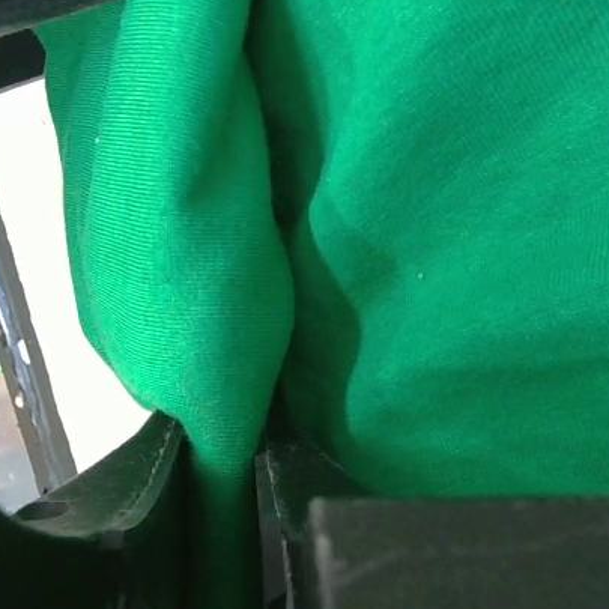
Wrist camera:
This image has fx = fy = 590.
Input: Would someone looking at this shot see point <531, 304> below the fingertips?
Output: No.
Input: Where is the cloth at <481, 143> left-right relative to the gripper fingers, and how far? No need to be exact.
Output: Maybe 0.04 metres right.
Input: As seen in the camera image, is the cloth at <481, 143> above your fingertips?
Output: Yes.
